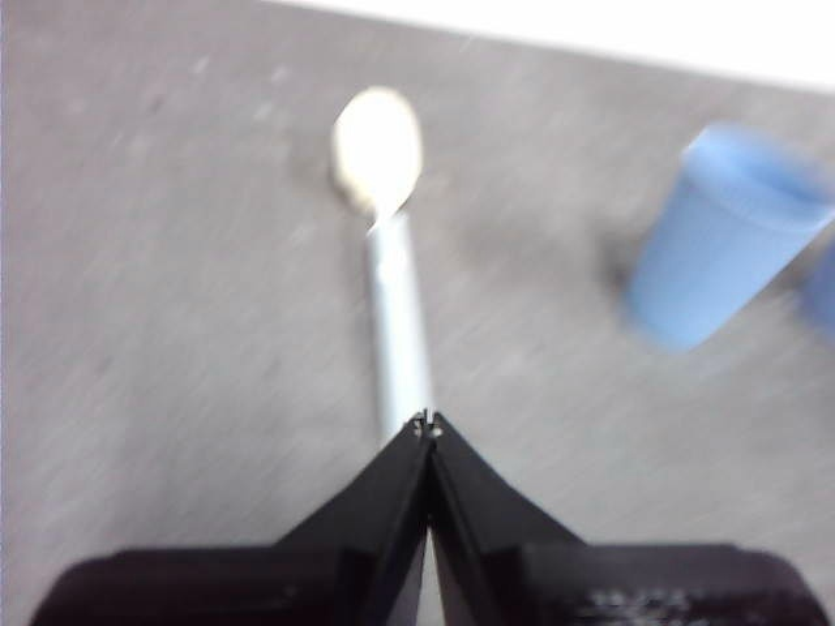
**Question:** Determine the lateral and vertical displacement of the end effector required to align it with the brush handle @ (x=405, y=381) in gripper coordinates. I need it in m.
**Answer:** left: 0.011m, down: 0.066m

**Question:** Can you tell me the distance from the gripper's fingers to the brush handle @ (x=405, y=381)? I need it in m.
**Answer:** 0.168m

